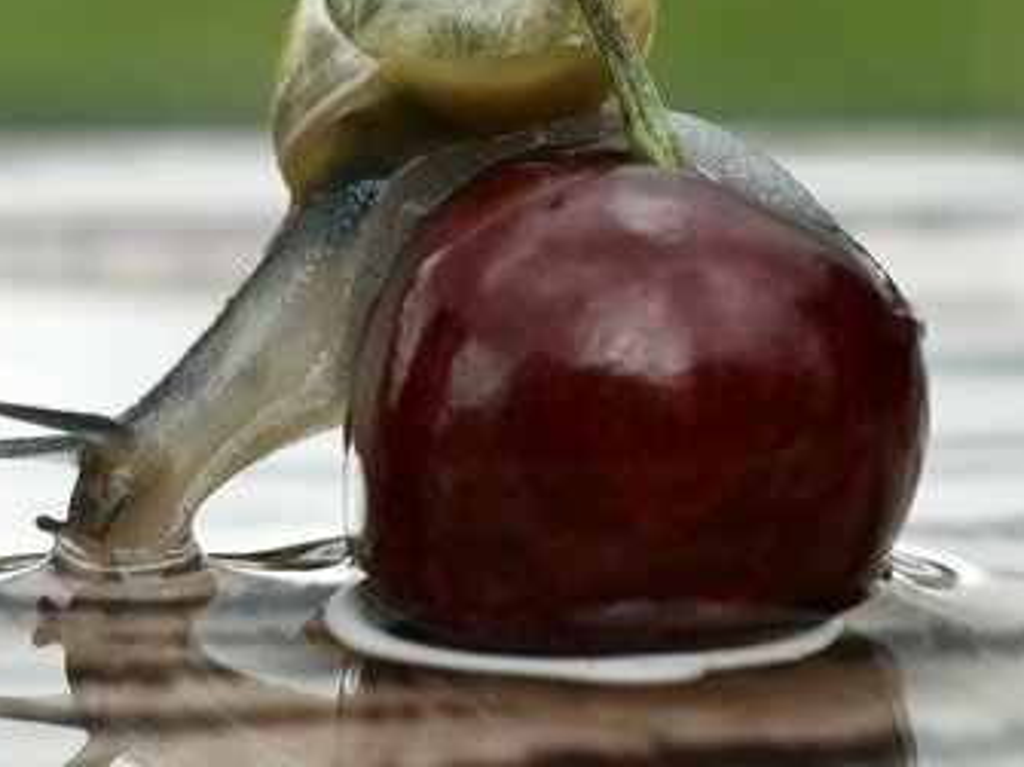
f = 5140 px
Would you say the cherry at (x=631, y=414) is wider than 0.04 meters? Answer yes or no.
no
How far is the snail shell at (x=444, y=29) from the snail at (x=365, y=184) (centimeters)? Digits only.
1.1
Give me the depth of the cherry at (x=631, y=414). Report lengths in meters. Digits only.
0.203
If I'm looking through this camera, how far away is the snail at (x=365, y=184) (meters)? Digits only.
0.227
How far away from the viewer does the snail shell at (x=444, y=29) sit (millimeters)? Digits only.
219
